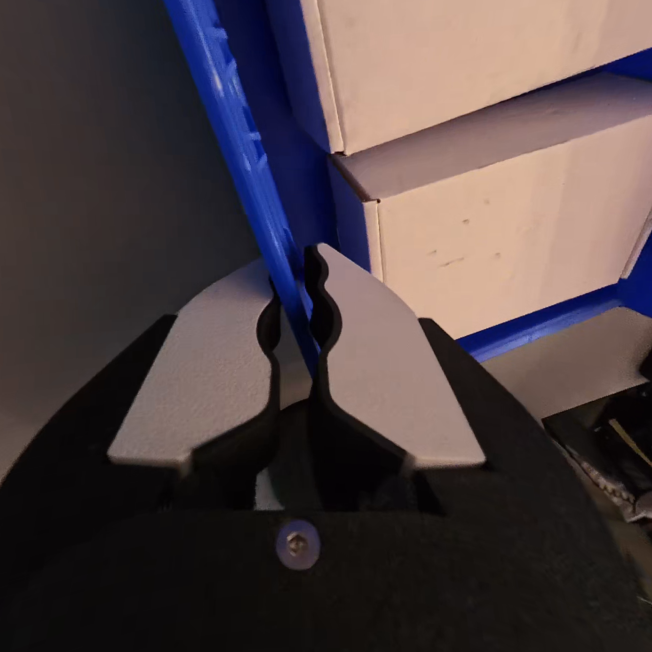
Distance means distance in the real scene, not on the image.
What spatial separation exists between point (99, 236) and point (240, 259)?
0.070m

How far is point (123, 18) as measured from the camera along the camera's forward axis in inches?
4.63

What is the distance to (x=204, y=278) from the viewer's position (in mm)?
206

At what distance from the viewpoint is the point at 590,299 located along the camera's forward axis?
244 millimetres

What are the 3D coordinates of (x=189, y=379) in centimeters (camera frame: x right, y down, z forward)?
(-2.8, 1.0, 7.8)

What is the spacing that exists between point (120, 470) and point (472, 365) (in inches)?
2.78

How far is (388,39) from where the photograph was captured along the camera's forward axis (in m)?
0.101

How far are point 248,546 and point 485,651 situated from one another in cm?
2.9

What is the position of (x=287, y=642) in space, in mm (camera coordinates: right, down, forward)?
(-5, 34, 46)

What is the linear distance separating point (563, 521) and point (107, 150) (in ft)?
0.600

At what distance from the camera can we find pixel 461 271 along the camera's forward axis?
17.7 centimetres

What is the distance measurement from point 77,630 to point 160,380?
40 millimetres

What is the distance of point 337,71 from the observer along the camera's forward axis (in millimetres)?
103

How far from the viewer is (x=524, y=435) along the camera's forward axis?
7.3 cm

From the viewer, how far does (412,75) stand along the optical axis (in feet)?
0.363

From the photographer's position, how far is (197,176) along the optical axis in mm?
165

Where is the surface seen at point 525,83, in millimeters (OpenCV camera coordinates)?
(68, -84, 125)
